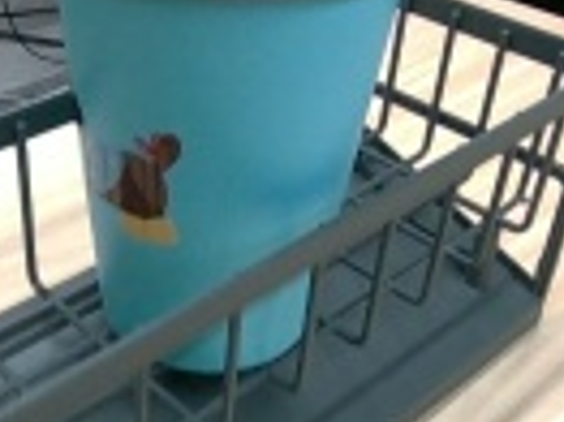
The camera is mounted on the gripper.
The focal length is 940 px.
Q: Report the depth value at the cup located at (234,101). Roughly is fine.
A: Approx. 19 cm.
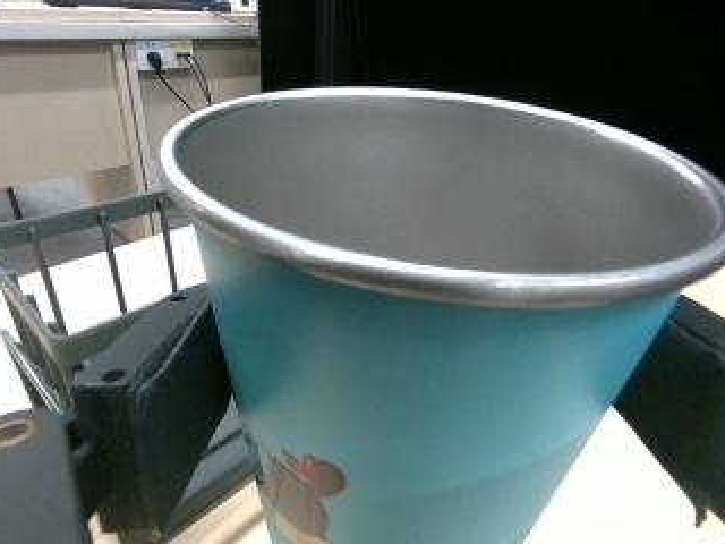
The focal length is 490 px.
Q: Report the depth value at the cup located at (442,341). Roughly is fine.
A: Approx. 5 cm.
